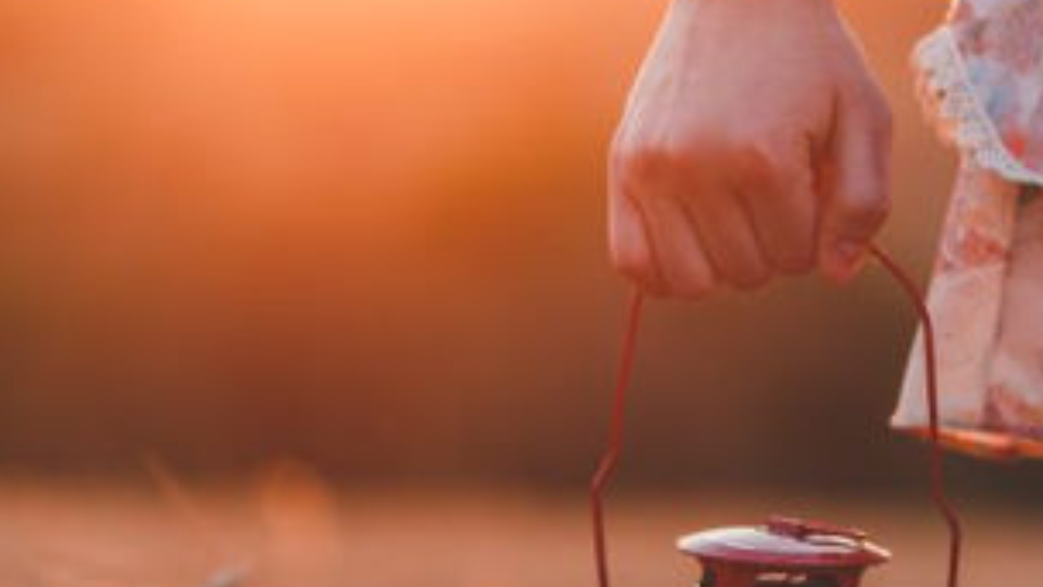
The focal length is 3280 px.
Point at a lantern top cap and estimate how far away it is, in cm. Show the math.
Location: (787, 547)
Edge pixels: (681, 544), (886, 550)
Size in pixels = sqrt((886 - 681)^2 + (550 - 544)^2) = 205 px
Physical size: about 6.1 cm
Depth = focal length * physical size / size in pixels = 3280 * 6.1 / 205 = 97.6 cm
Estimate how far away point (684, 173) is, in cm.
94.7
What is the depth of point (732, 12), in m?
0.953
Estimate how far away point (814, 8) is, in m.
0.955
